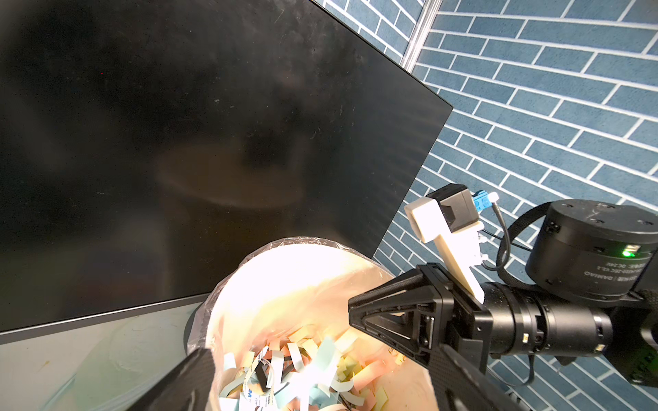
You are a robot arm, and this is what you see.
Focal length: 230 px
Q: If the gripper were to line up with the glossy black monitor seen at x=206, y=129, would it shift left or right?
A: Left for the glossy black monitor seen at x=206, y=129.
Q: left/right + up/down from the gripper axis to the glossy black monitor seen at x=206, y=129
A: Move 11.4 centimeters to the left and 5.9 centimeters up.
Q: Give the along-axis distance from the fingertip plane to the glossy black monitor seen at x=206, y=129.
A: Approx. 17.7 centimeters.
